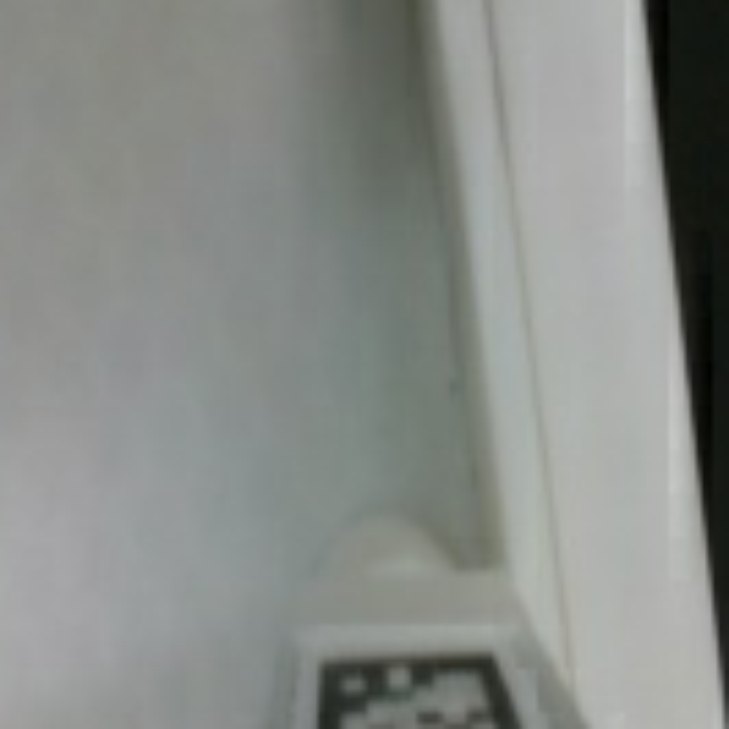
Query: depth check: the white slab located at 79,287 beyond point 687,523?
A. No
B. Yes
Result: B
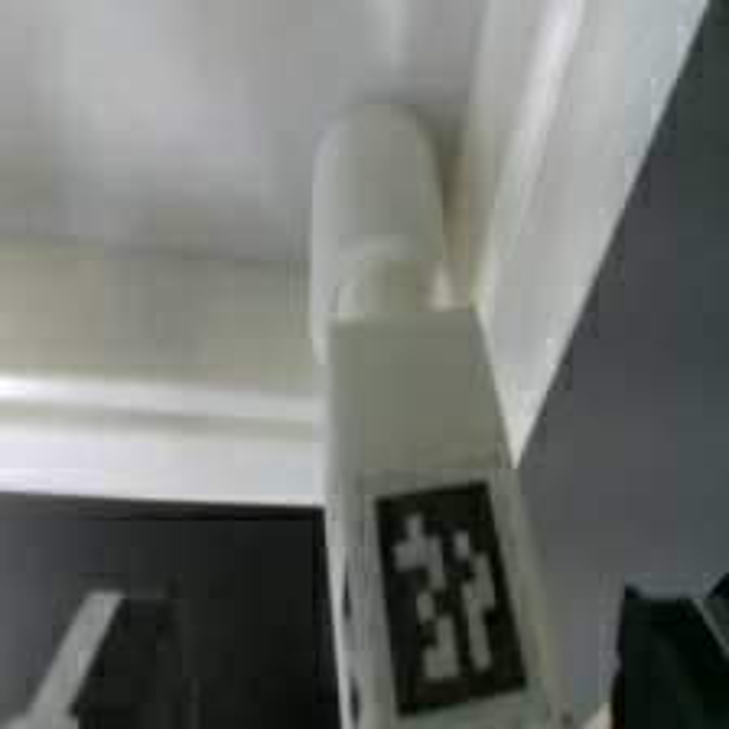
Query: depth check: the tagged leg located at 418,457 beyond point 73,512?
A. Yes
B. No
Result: B
